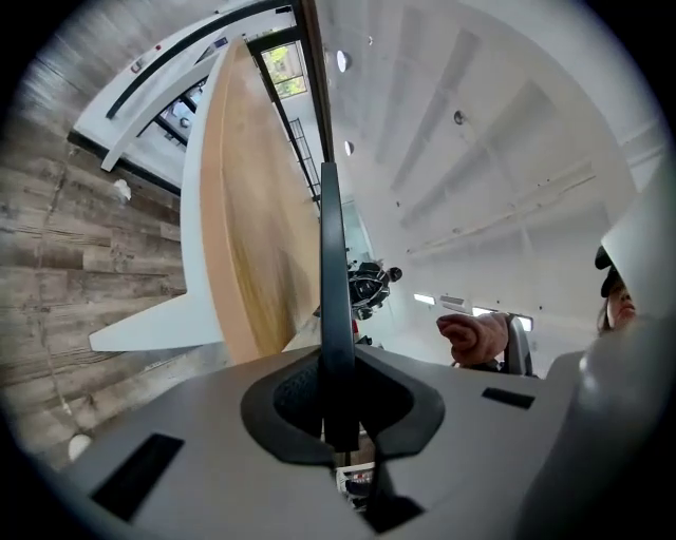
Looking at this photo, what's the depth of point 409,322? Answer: around 6.39m
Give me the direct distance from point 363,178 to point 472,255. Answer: around 5.09m
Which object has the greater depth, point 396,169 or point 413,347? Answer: point 413,347
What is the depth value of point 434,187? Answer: around 3.51m
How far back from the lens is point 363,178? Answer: around 6.10m
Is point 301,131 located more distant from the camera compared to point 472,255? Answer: yes
